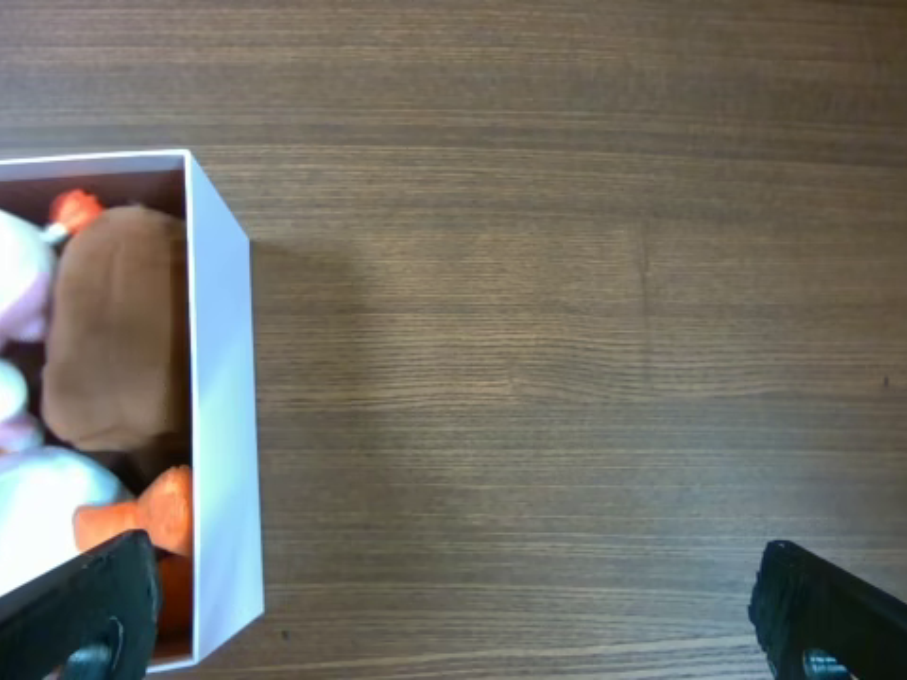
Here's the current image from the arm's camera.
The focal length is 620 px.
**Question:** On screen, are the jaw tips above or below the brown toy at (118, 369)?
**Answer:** Below.

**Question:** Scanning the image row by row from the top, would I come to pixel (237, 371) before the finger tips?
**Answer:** Yep.

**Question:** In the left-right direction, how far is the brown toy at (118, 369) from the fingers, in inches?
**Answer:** 5.3 left

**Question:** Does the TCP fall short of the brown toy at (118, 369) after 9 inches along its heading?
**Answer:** Nope.

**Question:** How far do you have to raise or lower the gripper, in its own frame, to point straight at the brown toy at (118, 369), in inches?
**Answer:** 1.4 down

